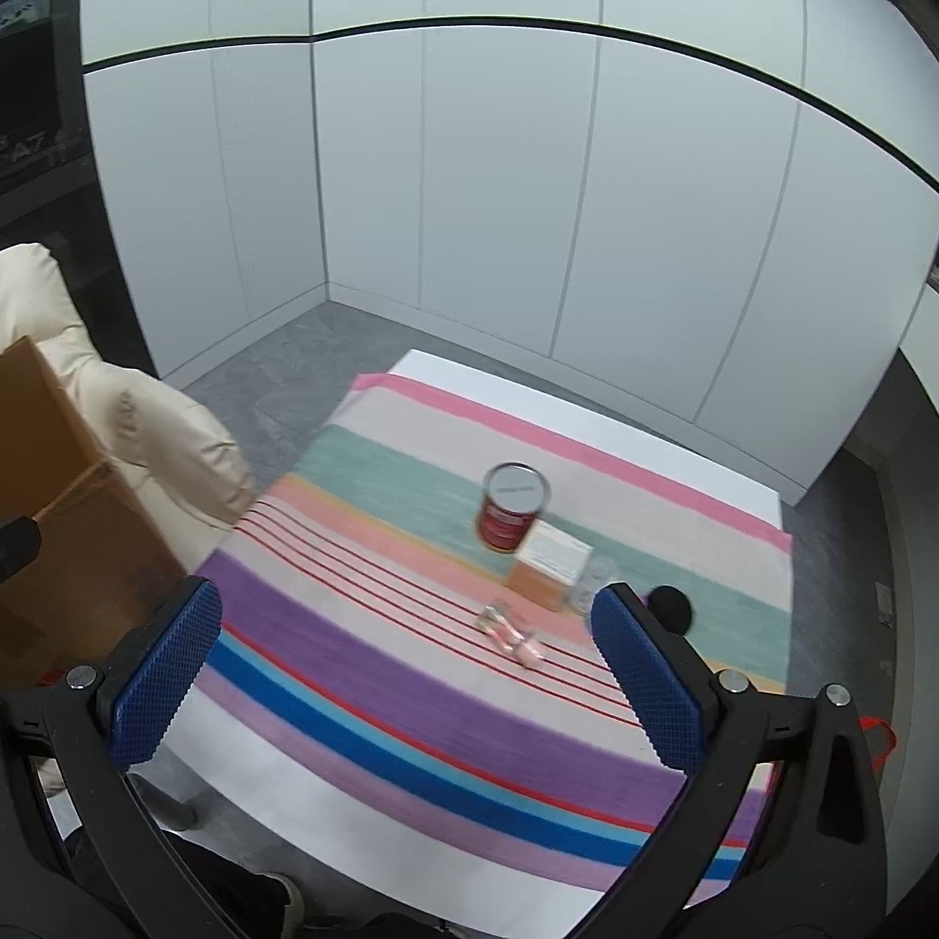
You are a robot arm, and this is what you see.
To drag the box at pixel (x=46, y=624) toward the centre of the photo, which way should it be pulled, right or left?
right
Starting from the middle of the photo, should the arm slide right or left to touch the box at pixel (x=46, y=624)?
left
